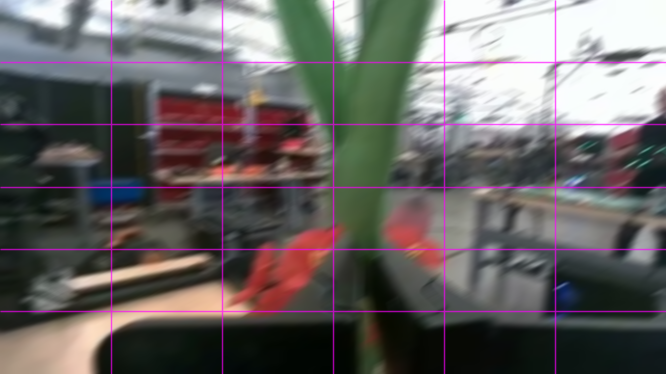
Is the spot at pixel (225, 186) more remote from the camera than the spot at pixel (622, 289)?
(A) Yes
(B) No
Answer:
A
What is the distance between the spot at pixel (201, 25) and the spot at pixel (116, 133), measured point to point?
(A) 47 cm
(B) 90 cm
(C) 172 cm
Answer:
C
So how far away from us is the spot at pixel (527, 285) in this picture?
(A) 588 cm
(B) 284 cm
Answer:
B
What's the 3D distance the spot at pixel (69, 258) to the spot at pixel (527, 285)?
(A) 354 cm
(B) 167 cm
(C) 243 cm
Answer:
A
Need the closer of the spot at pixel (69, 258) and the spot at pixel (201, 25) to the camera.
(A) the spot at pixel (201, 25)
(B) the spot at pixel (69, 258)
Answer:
B
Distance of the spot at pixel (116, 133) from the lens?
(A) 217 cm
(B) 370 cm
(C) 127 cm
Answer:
B
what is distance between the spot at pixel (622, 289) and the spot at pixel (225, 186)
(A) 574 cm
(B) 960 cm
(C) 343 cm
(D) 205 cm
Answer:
C
